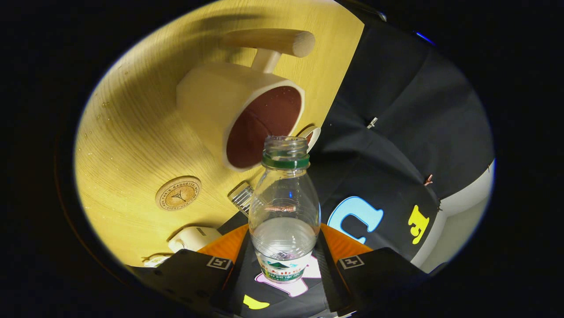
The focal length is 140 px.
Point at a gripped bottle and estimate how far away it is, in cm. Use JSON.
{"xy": [284, 208], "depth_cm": 9.6}
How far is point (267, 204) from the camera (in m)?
0.10
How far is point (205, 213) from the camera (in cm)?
32.7
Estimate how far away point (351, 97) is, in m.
0.84
